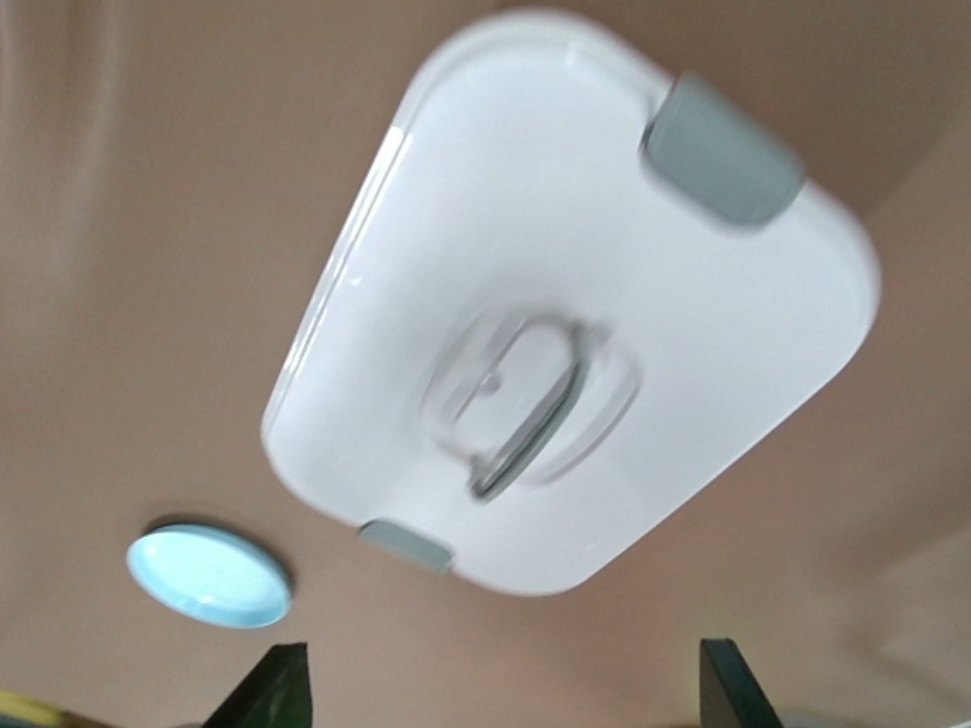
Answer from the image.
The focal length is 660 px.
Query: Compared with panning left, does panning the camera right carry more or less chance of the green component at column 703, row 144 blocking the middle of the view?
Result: more
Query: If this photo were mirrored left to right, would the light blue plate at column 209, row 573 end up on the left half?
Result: no
